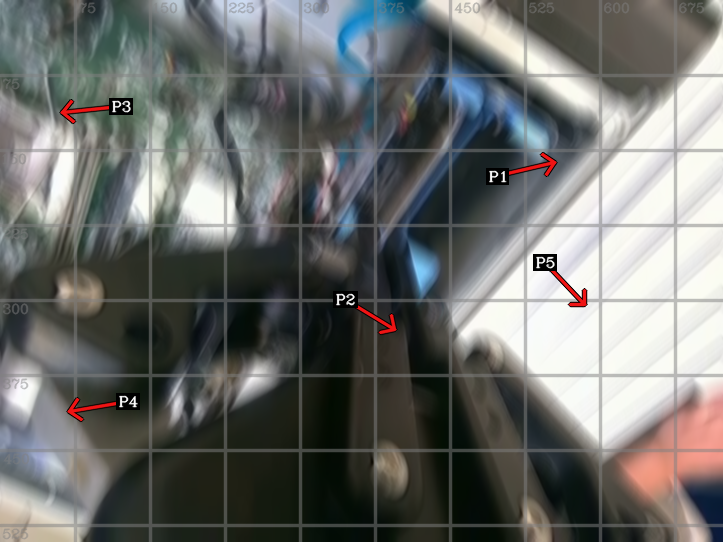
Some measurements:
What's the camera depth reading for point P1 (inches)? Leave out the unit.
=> 7.4
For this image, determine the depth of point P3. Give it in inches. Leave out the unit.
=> 13.4
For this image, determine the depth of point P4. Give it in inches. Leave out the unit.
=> 2.5
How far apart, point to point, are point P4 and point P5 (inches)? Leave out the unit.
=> 15.5
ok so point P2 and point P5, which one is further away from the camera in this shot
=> point P5
